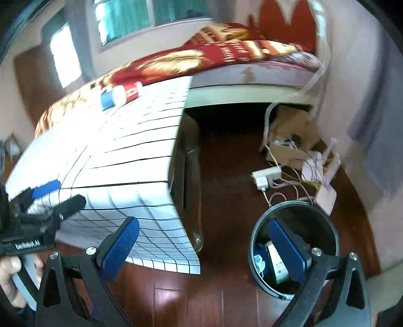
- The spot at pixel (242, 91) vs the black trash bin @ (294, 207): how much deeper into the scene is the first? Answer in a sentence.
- That's about 29.9 centimeters.
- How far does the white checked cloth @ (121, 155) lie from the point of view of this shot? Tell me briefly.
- Depth: 21.6 centimeters.
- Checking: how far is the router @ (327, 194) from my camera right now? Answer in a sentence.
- Its depth is about 53.3 centimeters.
